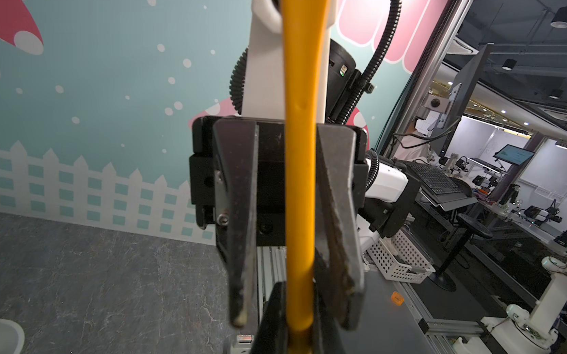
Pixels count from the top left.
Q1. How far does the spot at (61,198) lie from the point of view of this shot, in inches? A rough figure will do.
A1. The camera is 25in from the spot at (61,198).

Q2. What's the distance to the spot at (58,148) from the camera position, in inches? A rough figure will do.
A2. Roughly 23in from the viewpoint.

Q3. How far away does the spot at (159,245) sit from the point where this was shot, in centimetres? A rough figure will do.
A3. Maybe 64cm.

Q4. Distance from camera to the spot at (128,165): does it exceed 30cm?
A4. yes

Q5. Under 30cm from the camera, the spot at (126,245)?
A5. no

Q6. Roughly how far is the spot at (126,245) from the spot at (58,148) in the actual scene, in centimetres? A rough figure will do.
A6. ~27cm

